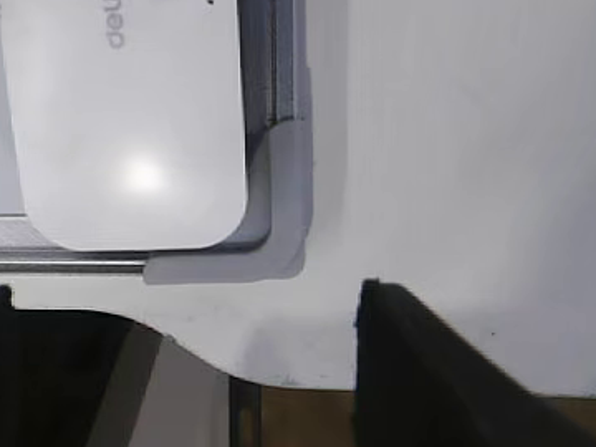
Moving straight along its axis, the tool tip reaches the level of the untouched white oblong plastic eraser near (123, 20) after 10.2cm.
